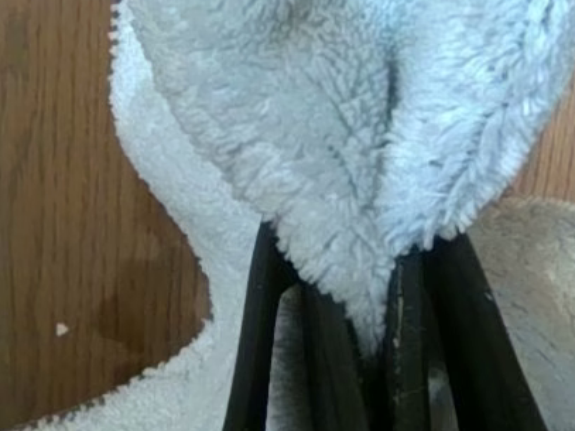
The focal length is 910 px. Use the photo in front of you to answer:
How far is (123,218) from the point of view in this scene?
49.9 centimetres

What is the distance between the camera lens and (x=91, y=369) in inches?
20.87

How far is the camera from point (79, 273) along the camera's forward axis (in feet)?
1.675

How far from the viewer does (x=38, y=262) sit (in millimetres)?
509

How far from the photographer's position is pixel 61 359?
52.8cm

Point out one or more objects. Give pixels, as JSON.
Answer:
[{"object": "pale blue cloth", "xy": [366, 10]}]

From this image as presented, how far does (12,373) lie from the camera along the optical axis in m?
0.532

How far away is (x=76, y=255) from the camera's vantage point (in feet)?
1.665
